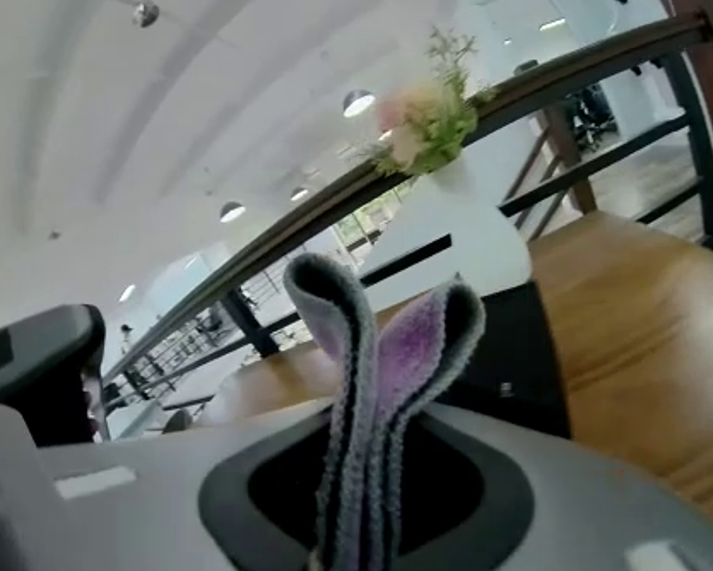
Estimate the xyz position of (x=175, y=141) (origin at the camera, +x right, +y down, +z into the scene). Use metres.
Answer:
(-3.095, -2.379, 3.564)

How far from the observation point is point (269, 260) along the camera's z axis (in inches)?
27.11

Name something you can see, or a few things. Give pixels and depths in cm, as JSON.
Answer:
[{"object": "purple cloth", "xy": [366, 404], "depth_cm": 8.1}]

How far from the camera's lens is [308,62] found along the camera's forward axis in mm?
3394

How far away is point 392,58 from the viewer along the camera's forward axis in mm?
4034

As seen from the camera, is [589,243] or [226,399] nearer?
[589,243]

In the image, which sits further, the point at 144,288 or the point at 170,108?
the point at 144,288

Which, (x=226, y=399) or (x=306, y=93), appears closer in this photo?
(x=226, y=399)

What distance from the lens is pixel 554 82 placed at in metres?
0.35

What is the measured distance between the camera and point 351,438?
0.08 metres

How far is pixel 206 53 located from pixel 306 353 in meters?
4.04

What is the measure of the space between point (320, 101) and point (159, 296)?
591.8cm

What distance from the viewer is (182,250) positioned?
5.73 metres

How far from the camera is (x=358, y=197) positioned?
1.833 feet

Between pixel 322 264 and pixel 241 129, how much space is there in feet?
17.98

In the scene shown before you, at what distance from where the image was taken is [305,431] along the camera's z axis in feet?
0.25

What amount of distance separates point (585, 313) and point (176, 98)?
15.368 ft

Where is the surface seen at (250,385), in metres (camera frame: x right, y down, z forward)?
(-0.272, 0.256, 0.626)
